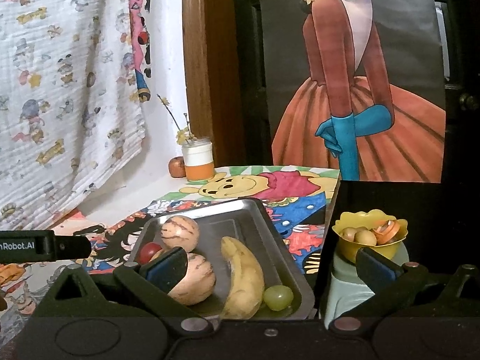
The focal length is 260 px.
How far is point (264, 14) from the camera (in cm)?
75.5
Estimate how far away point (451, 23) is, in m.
0.558
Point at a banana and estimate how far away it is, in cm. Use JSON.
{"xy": [242, 284], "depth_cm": 21.7}
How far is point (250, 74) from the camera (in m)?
0.844
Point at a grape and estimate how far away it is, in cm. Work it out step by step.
Pixel: (278, 298)
Edge pixels: (264, 304), (292, 290)
Span in the image = √((292 − 264)² + (304 − 290)²) = 31 px
Actual span ≈ 2.7 cm
Depth = focal length × actual span ÷ span in the image = 260 × 2.7 ÷ 31 = 22.6 cm
